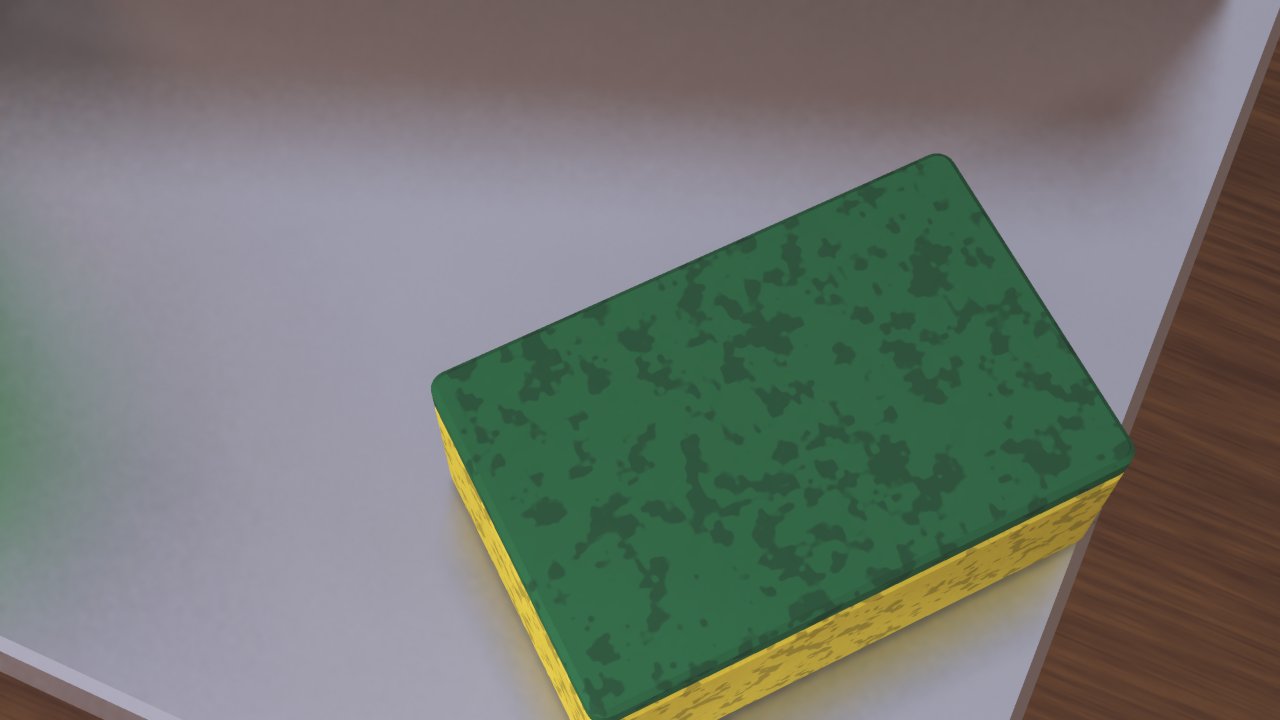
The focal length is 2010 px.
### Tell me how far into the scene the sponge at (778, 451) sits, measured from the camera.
About 29.7 cm.

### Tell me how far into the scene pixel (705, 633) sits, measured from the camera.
About 28.6 cm.

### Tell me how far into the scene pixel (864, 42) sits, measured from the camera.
About 37.1 cm.

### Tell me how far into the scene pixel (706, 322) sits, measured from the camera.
About 30.6 cm.

